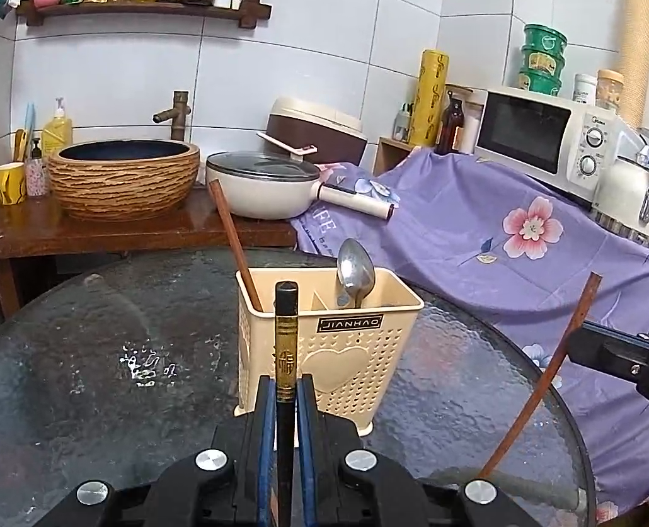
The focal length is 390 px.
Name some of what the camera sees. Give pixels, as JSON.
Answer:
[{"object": "slim black chopstick", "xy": [286, 341]}]

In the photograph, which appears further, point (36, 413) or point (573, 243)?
point (573, 243)

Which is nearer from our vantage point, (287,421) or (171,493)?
(171,493)

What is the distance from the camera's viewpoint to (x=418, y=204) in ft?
3.451

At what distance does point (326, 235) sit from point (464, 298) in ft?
1.168

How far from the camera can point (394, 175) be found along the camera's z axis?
47.89 inches

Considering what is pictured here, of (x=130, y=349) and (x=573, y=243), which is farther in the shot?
(x=573, y=243)

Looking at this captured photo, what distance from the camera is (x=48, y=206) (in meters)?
0.803

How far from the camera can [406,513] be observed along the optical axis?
61mm

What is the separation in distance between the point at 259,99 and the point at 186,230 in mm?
622

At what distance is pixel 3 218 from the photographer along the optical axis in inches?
27.68

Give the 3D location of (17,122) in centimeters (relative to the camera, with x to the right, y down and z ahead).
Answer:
(-91.0, -45.2, 84.0)

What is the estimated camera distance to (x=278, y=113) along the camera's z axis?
106.6 cm

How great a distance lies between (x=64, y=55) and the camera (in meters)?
0.831

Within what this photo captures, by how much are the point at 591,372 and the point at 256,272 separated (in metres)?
0.701

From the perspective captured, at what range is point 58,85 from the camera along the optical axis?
863 millimetres

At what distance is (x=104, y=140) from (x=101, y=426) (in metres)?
0.916

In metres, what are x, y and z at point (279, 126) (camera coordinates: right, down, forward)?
(-0.124, -0.400, 1.068)
